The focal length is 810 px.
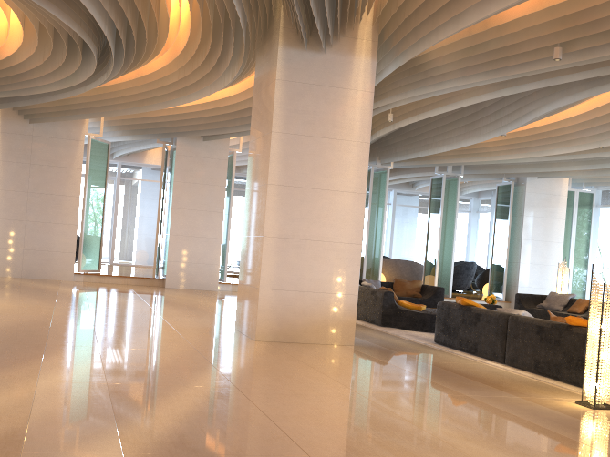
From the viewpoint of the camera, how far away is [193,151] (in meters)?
19.0

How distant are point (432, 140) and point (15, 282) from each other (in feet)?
30.4

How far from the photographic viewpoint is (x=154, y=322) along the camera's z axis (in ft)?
35.2

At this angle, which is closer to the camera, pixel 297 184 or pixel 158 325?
pixel 297 184

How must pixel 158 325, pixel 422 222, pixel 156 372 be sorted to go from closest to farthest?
pixel 156 372 < pixel 158 325 < pixel 422 222

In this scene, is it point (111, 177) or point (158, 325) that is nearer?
point (158, 325)

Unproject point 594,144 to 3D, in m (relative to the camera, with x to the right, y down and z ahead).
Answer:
(5.51, -1.60, 15.64)

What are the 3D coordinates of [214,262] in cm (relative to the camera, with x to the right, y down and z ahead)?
(-214, 81, 1910)

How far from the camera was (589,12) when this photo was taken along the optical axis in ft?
28.3

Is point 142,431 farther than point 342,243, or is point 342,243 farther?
point 342,243

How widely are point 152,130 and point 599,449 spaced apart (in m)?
15.3

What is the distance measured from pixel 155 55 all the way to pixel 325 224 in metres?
4.52

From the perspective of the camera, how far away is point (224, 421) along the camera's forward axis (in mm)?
5073

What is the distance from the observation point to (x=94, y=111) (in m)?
16.4

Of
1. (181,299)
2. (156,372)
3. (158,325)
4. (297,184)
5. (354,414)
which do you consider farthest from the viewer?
(181,299)

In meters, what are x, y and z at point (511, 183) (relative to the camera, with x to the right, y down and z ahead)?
(5.48, -1.20, 21.71)

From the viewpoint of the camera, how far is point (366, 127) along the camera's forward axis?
997 cm

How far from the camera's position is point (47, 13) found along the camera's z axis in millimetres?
9221

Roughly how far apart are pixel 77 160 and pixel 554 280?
41.5ft

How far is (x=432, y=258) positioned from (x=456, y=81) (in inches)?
426

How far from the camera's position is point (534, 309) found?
16299 millimetres

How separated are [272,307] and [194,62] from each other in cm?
466

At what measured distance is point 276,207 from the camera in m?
9.65
